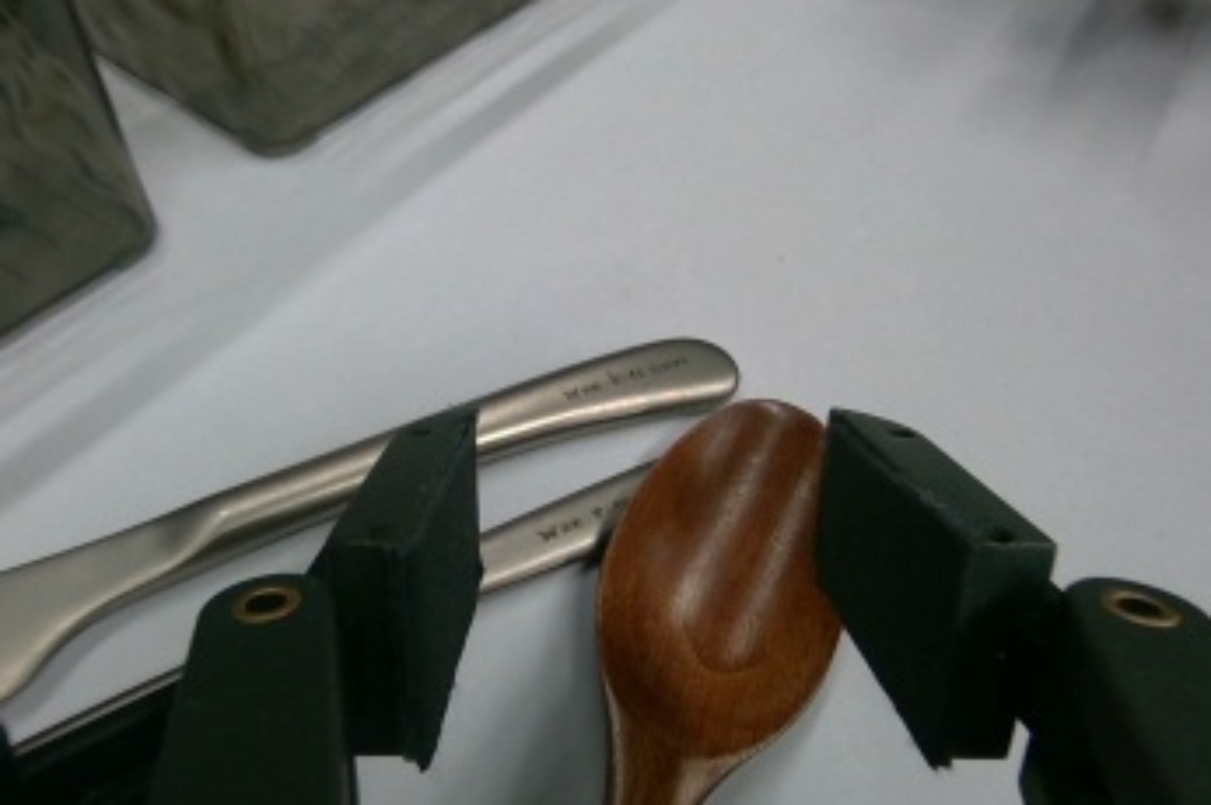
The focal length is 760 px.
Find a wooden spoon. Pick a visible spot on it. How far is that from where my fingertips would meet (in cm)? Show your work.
Where the fingertips would meet: pixel (649, 470), depth ≈ 11.4 cm
Wooden spoon: pixel (715, 621), depth ≈ 11.0 cm
Ahead = object depth - fingertip depth = 11.0 - 11.4 = -0.4 cm
Right of the fingertips ≈ 0.9 cm
Down from the fingertips ≈ 2.2 cm
Distance = √(ahead² + right² + down²) = √((-0.4)² + 0.9² + 2.2²) = 2.4 cm
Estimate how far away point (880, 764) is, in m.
0.128
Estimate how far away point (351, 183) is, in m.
0.188
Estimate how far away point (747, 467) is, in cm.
12.4
